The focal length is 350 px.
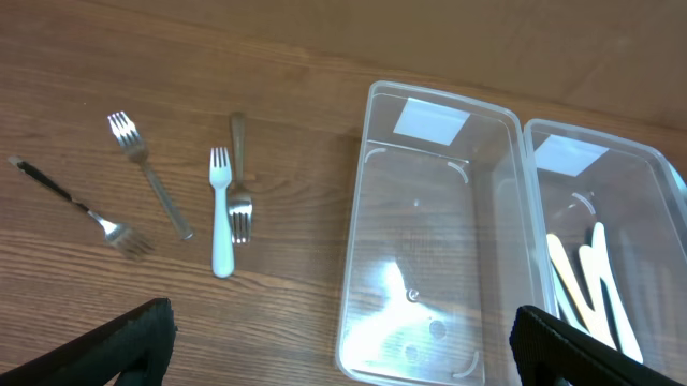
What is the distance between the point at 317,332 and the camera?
13.91 inches

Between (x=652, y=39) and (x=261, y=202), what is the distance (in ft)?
1.924

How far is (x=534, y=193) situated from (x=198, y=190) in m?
0.373

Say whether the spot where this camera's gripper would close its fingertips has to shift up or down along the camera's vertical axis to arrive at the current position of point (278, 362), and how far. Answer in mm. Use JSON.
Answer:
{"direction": "down", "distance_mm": 129}

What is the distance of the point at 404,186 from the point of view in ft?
1.511

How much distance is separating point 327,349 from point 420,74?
0.445 meters

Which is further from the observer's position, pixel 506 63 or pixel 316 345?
pixel 506 63

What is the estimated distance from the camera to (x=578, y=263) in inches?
17.75

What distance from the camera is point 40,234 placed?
35.4cm

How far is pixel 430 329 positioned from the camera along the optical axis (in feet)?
1.228

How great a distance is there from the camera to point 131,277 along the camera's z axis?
34.8 cm

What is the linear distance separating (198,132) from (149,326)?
0.406 metres

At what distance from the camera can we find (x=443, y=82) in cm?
57.9

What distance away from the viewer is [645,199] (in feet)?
1.431

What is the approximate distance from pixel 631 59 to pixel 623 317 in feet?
1.245

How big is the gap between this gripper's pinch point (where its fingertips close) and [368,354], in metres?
0.287

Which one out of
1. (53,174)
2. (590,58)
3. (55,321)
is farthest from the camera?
(590,58)

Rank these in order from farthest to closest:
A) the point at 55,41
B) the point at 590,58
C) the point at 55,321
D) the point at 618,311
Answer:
the point at 590,58, the point at 55,41, the point at 618,311, the point at 55,321

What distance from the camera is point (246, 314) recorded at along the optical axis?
35.0 cm

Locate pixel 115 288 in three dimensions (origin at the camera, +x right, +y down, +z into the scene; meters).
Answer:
(-0.226, 0.094, 0.340)

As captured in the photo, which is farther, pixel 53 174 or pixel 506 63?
pixel 506 63

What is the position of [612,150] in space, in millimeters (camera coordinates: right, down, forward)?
(342, -56, 442)

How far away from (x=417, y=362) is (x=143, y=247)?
309 mm

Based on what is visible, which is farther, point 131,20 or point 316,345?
point 131,20

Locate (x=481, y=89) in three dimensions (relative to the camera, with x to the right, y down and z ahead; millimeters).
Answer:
(230, -177, 586)

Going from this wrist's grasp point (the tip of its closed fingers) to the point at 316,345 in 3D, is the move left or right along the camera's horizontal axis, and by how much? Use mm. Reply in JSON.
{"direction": "left", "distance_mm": 28}

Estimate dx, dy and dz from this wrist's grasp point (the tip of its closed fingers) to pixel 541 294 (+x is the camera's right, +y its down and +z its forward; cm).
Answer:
(17.9, 5.7, 21.8)
